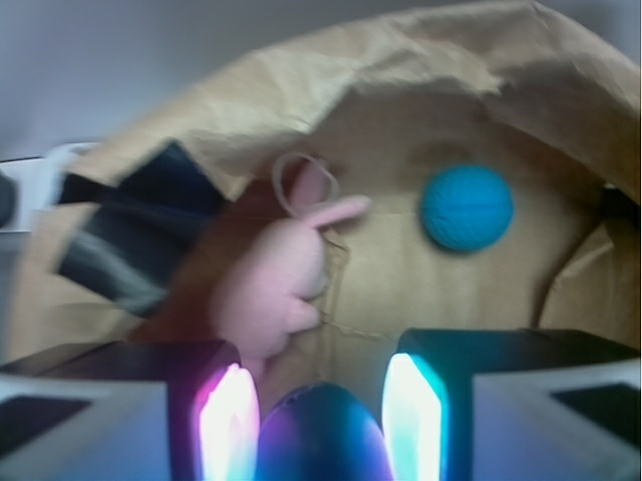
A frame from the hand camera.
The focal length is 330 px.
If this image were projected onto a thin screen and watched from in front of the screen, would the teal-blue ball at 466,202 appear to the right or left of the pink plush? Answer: right
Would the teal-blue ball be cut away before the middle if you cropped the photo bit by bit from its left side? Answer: no
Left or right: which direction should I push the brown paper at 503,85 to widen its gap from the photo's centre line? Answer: right
